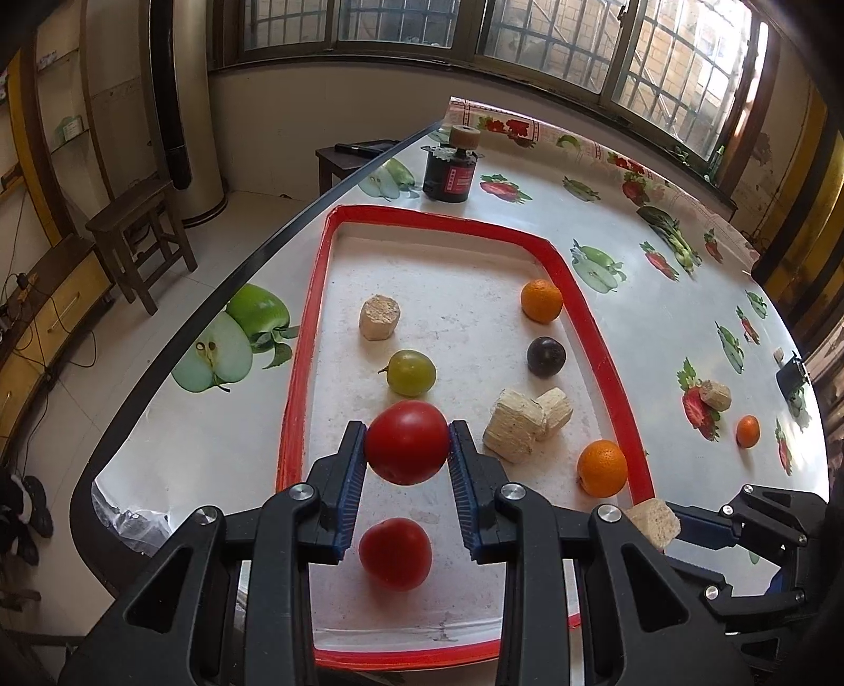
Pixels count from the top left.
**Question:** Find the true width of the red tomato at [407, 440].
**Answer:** 0.032m

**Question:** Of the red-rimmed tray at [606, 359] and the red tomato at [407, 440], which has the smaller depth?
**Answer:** the red tomato

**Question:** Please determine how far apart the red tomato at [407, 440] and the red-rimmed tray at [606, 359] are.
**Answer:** 0.177m

